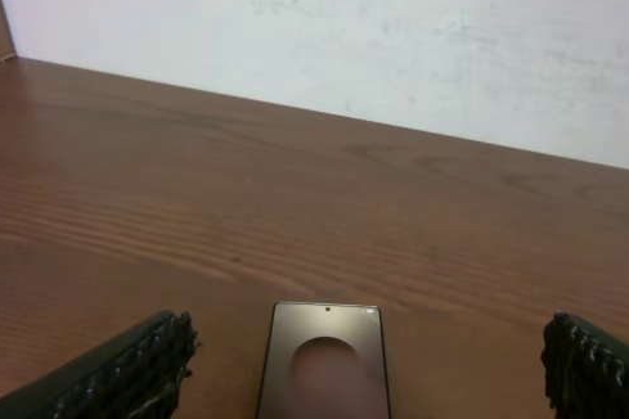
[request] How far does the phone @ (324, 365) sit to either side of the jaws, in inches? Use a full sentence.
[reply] The side offset from the fingertips to the phone @ (324, 365) works out to 1.1 inches left.
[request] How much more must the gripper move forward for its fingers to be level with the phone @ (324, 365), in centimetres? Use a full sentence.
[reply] Looking down the gripper's axis, the fingertips are behind the phone @ (324, 365) by 12.1 centimetres.
